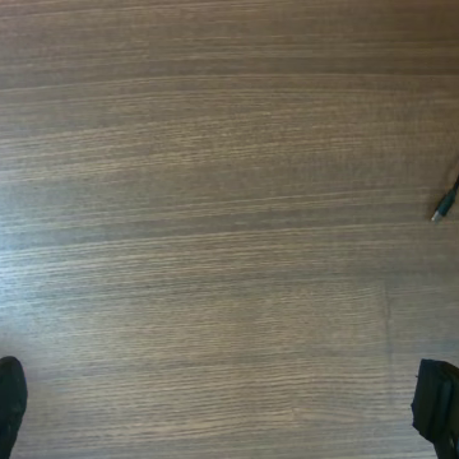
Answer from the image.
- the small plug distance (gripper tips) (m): 0.29
